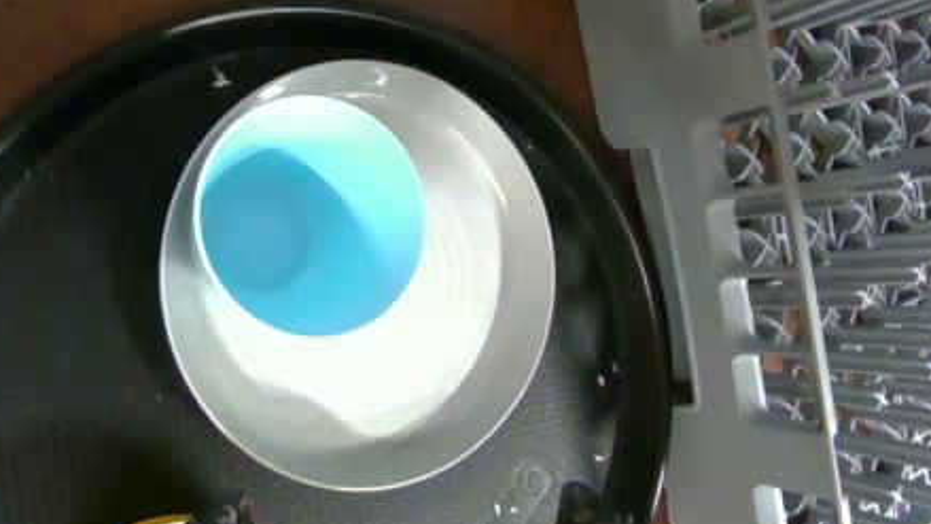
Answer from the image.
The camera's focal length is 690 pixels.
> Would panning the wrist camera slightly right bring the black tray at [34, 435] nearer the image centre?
No.
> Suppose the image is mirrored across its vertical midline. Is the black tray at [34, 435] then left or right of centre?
Right.
